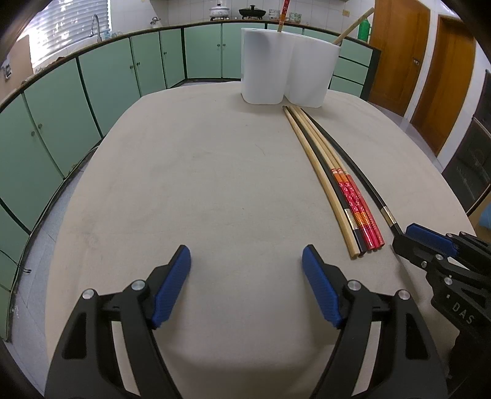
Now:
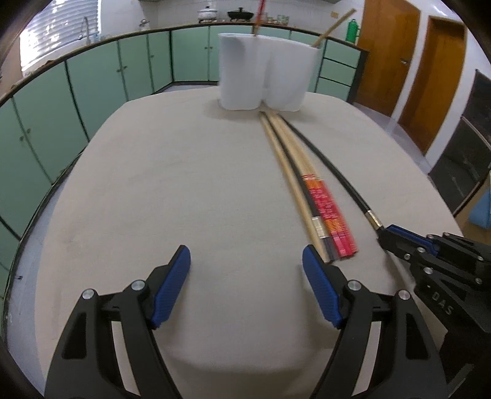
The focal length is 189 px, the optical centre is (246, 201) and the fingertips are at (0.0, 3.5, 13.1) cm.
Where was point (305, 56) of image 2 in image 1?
[328, 54]
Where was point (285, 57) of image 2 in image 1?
[308, 53]
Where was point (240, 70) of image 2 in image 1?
[264, 64]
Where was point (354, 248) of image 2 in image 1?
[381, 241]
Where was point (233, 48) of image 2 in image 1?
[257, 43]
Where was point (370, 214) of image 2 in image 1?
[385, 211]
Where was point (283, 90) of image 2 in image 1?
[305, 86]
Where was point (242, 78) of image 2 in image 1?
[266, 73]
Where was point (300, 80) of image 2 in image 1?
[322, 77]
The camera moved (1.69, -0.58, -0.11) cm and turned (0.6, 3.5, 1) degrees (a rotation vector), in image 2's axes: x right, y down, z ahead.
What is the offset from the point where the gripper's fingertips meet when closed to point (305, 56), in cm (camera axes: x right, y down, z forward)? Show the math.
Same point in image 1: (328, 54)
Lens distortion: too large to triangulate
Estimated depth: about 20.4 cm
Right of the camera: about 8.5 cm
Down from the camera: about -20.9 cm
From the fingertips = (right, down, depth) - fingertips = (8.5, -20.9, 20.4) - (0.0, 3.5, 13.1) = (8.5, -24.4, 7.3) cm
Is that point where the fingertips would close? no
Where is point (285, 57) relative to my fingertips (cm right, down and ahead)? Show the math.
Same point in image 1: (308, 53)
Lens distortion: too large to triangulate
Estimated depth: about 20.7 cm
Right of the camera: about 5.5 cm
Down from the camera: about -20.5 cm
From the fingertips = (right, down, depth) - fingertips = (5.5, -20.5, 20.7) - (0.0, 3.5, 13.1) = (5.5, -24.0, 7.6) cm
Is that point where the fingertips would close? no
